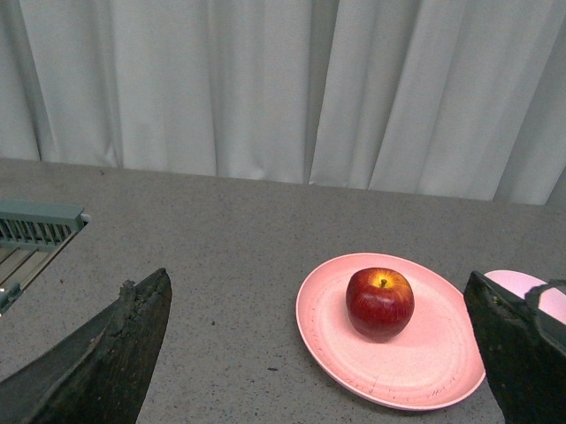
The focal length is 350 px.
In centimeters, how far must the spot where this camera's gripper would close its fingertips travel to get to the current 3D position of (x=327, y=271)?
40.0

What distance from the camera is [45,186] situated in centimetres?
68.7

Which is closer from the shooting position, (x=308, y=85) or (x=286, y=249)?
(x=286, y=249)

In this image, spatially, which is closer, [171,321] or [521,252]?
[171,321]

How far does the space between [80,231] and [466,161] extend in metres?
0.724

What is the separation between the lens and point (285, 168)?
29.22 inches

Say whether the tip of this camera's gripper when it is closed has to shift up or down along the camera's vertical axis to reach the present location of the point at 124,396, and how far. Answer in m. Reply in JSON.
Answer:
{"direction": "down", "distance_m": 0.021}

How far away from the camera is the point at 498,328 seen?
0.084 metres

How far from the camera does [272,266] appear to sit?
53.1cm

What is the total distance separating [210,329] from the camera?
42.7 cm

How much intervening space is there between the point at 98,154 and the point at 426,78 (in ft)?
2.214

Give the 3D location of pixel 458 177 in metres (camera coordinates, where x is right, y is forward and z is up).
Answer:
(0.362, 0.723, 0.081)

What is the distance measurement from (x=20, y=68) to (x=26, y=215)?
0.306m

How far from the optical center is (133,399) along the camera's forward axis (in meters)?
0.081

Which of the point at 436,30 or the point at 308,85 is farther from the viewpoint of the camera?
the point at 308,85

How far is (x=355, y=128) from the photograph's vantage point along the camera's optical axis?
684 mm

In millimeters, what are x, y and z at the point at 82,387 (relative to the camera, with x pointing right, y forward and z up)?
(-36, 63, -31)

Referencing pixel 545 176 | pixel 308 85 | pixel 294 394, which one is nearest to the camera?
pixel 294 394

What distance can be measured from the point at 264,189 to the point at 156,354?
2.117 ft

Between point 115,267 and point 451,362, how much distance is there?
0.459 m

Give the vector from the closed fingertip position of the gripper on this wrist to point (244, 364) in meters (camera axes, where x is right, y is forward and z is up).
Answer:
(-0.052, 0.287, -0.144)

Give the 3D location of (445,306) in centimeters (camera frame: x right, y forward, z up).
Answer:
(21.6, 46.5, -11.9)

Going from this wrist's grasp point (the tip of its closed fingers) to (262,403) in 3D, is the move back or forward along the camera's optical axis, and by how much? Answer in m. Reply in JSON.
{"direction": "forward", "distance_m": 0.252}

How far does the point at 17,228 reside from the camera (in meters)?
0.629

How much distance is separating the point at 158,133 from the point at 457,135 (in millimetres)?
594

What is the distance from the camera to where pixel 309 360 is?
398mm

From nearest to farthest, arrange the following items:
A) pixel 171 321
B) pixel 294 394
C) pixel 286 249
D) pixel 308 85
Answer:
1. pixel 294 394
2. pixel 171 321
3. pixel 286 249
4. pixel 308 85
